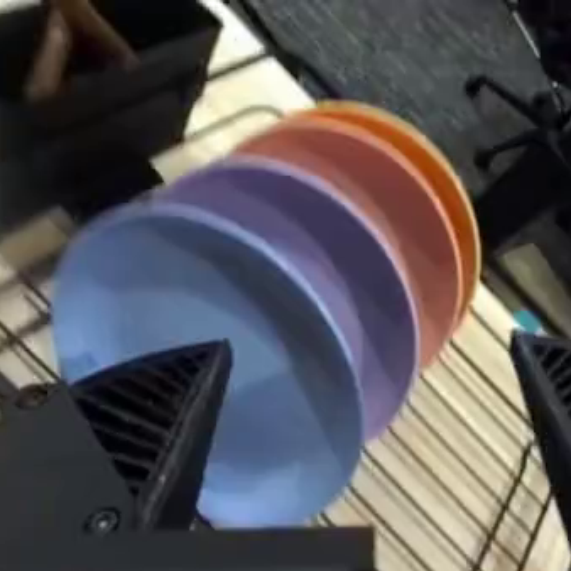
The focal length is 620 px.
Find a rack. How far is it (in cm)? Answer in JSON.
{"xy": [450, 487], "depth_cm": 46.3}
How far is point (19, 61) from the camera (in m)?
0.329
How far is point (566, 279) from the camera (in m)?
2.242
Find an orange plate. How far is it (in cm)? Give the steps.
Pixel: (326, 146)
Endpoints: (290, 118), (457, 311)
Apparent size = √((457 - 290)² + (311 - 118)²) = 255 px
Actual size ≈ 14.4 cm
Depth = focal length × actual size / apparent size = 620 × 14.4 / 255 = 35.0 cm
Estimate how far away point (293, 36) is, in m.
2.068
